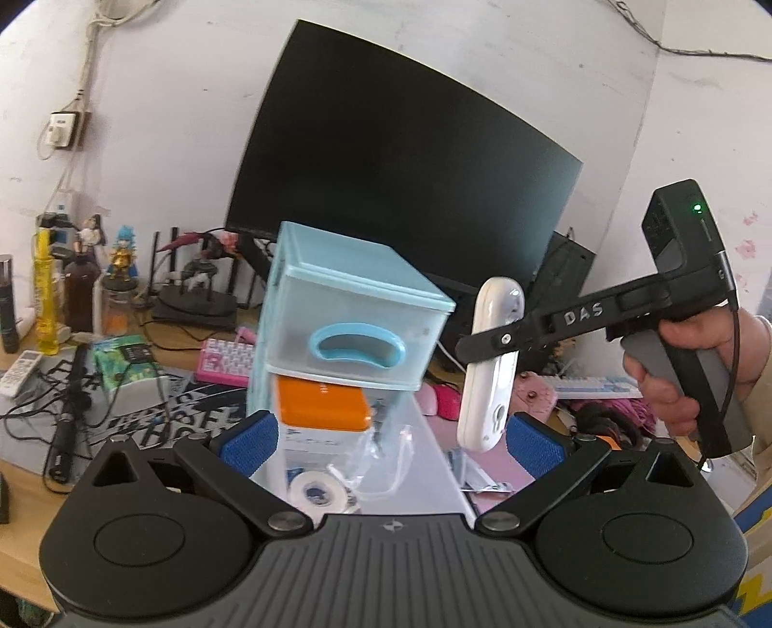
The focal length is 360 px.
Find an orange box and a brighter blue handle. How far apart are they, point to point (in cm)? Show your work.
Orange box: at (321, 404), depth ≈ 31.4 cm
Brighter blue handle: at (356, 351), depth ≈ 33.5 cm
Offset in the image plane ≈ 5.5 cm
Depth offset = 33.5 - 31.4 = 2.1 cm
Total distance = sqrt(offset in the image plane^2 + depth offset^2) = sqrt(5.5^2 + 2.1^2) = 5.9 cm
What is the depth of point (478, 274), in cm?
67.1
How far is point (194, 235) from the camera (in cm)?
63.7
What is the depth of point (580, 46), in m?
0.747
